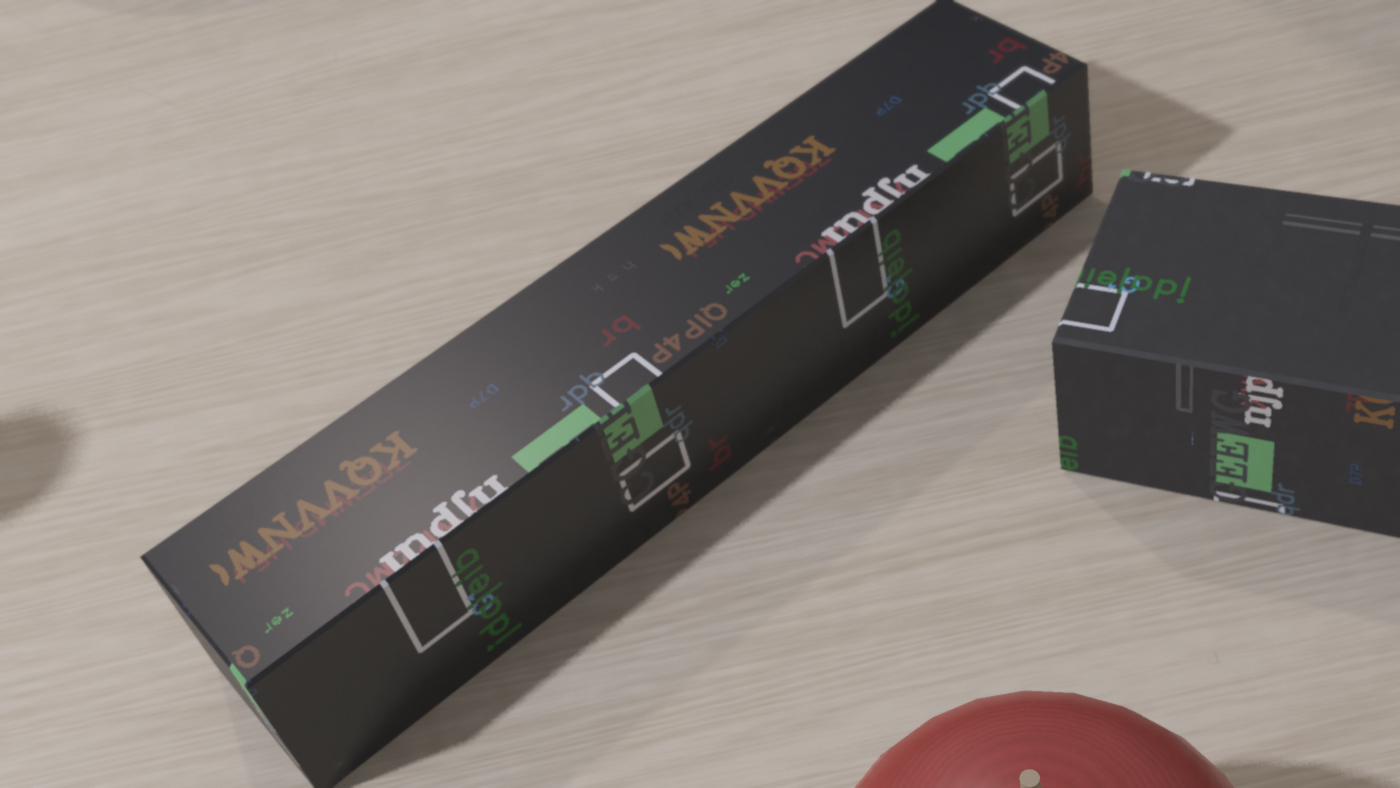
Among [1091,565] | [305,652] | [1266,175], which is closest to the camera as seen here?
[305,652]

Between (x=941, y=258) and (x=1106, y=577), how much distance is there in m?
0.079

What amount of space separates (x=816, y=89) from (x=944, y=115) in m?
0.030

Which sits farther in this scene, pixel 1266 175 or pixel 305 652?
pixel 1266 175

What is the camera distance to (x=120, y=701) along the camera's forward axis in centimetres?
34.7

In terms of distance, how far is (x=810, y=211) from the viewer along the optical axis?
34.9 centimetres

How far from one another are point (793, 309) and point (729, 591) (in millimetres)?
56

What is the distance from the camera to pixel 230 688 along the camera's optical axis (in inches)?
13.55

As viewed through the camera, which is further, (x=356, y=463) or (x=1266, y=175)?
(x=1266, y=175)

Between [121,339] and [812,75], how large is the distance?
0.181 metres

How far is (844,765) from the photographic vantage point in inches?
12.06

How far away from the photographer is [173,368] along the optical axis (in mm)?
412

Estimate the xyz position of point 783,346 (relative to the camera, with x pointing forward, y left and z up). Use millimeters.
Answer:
(345, -16, 9)

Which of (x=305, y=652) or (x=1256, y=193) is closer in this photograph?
(x=305, y=652)

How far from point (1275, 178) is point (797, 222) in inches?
4.44

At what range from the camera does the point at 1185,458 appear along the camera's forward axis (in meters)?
0.323

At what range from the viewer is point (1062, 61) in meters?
0.366

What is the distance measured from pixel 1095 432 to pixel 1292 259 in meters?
0.047

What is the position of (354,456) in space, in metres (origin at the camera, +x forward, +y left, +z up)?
(0.328, 0.064, -0.012)

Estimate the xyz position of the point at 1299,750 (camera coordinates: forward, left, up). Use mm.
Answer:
(291, -99, -59)

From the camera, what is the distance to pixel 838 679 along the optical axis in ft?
1.045

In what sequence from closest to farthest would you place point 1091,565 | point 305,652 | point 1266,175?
point 305,652, point 1091,565, point 1266,175

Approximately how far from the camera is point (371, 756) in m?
0.326
